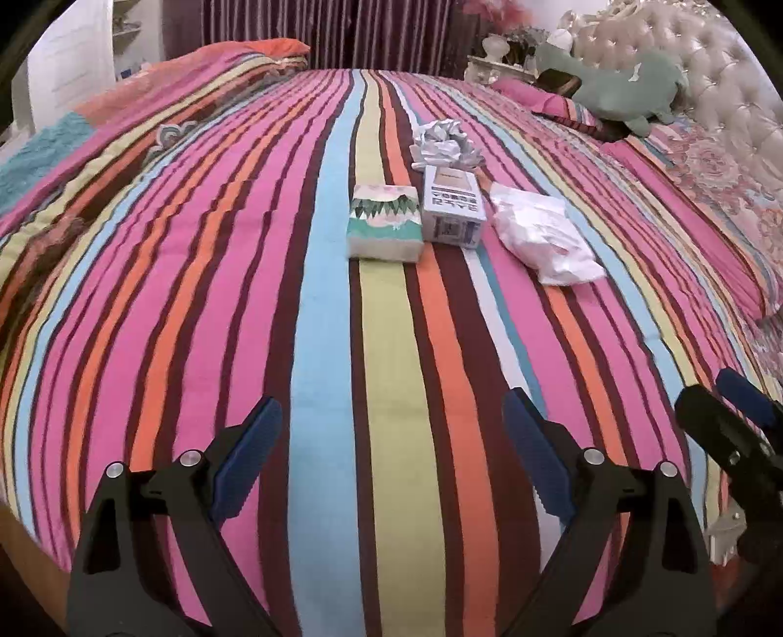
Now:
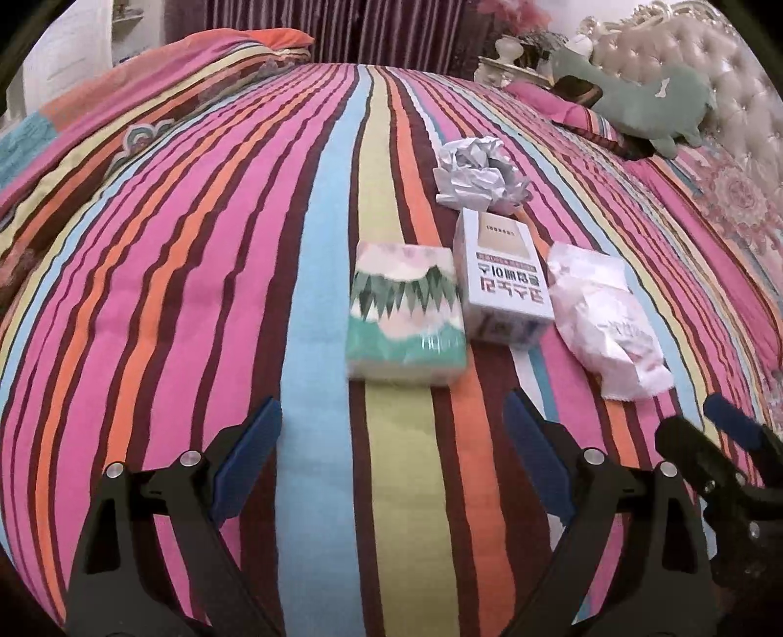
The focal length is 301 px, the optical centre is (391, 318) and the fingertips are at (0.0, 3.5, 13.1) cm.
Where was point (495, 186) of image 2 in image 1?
[452, 152]
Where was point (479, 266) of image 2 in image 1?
[433, 193]
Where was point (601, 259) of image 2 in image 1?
[541, 197]
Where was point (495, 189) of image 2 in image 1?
[453, 155]
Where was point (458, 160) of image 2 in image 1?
[426, 137]
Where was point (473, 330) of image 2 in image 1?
[431, 233]
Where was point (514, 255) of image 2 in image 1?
[459, 188]
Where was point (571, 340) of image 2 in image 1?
[508, 241]
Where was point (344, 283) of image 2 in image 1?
[346, 213]
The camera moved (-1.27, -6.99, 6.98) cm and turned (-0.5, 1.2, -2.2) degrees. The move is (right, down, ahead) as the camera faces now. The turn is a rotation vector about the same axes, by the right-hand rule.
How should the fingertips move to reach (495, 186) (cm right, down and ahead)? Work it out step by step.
Same point in image 1: (452, 152)
Lens distortion: significant, but it mostly cancels in the depth
Without the rotation = (452, 152) rotated by (0.5, -1.2, 2.2) degrees = (452, 152)
Shift in x = 452 - 495 = -43 px
Pixels from centre = 452 - 391 = 61 px
Depth = (focal length * move right - pixels from centre * move ahead) / shift = (301 * (-1.27) - 61 * 6.98) / (-43) = (-382.27 - 425.78) / (-43) = -808.05 / (-43) = 18.8 cm
Right of the camera: about 7.3 cm
Down from the camera: about -9.3 cm
From the fingertips = (right, down, depth) - fingertips = (7.3, -9.3, 18.8) - (0.0, 3.5, 13.1) = (7.3, -12.8, 5.7) cm
Between the fingers? no
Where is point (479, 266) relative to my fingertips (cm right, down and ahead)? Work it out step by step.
Same point in image 1: (433, 193)
Lens distortion: too large to triangulate
Depth by eye: about 14.3 cm
Right of the camera: about 4.4 cm
Down from the camera: about -2.6 cm
From the fingertips = (right, down, depth) - fingertips = (4.4, -2.6, 14.3) - (0.0, 3.5, 13.1) = (4.4, -6.1, 1.2) cm
Between the fingers? no
